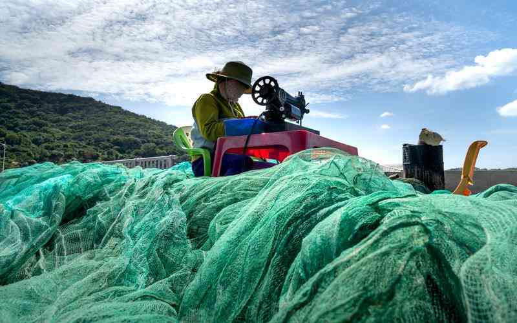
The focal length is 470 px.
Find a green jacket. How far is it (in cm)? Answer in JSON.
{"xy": [211, 118], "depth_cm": 352.0}
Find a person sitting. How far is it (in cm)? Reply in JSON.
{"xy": [219, 113], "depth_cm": 371.1}
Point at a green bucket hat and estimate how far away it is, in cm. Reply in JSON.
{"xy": [234, 74], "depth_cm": 366.5}
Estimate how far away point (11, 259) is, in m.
2.180
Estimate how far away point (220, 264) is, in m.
1.755
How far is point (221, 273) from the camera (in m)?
1.737
